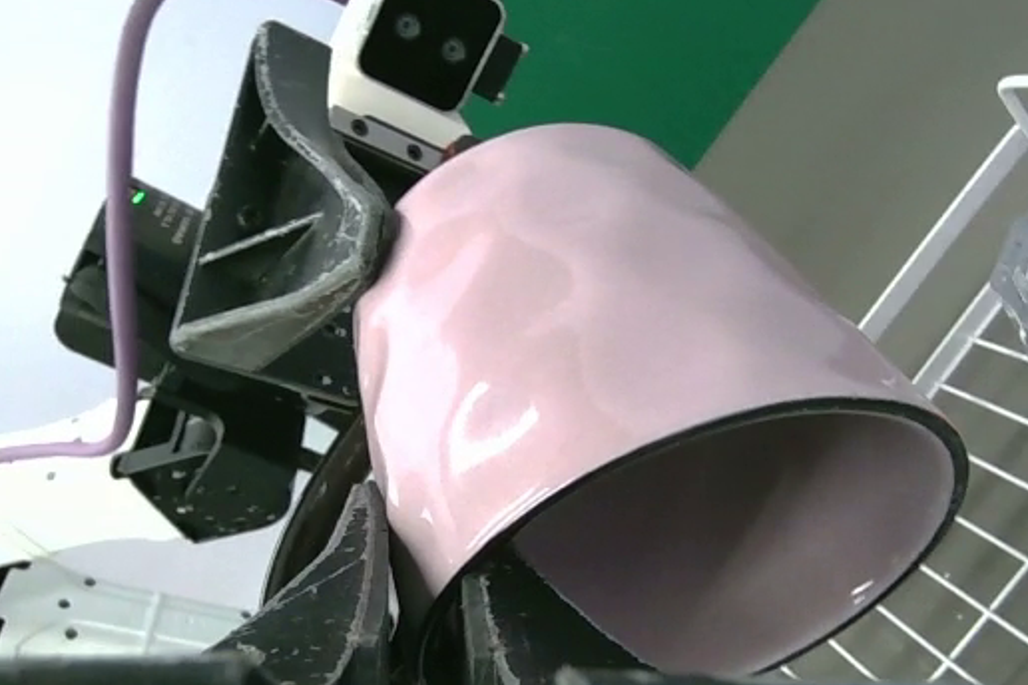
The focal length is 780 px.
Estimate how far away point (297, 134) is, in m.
0.184
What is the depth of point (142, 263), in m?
0.272
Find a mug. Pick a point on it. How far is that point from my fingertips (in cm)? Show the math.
Where the fingertips would meet: pixel (436, 504), depth ≈ 14.9 cm
Mug: pixel (616, 333), depth ≈ 11.2 cm
Forward = object depth - fingertip depth = 11.2 - 14.9 = -3.7 cm
Right of the fingertips ≈ 2.7 cm
Down from the fingertips ≈ -2.9 cm
Total distance = √(forward² + right² + down²) = √((-3.7)² + 2.7² + (-2.9)²) = 5.4 cm
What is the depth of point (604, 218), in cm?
13.0
